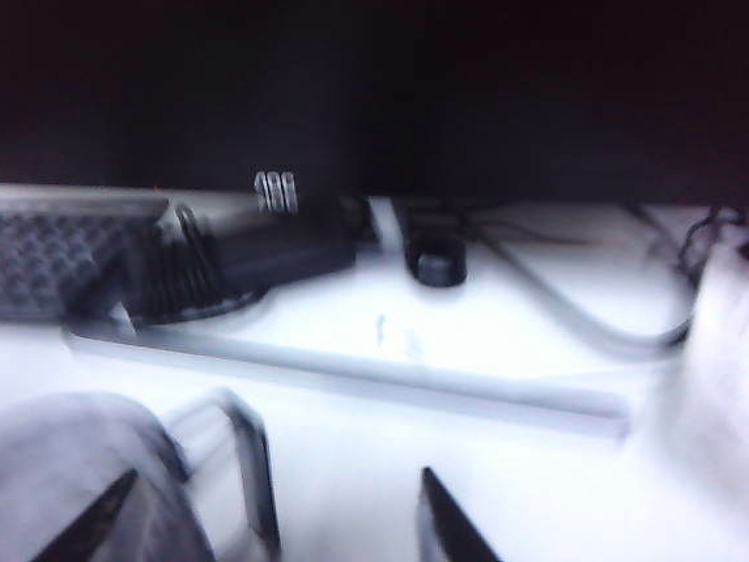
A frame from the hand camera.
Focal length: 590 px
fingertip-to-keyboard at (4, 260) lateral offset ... 23.3 cm to the left
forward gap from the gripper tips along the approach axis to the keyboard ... 28.8 cm
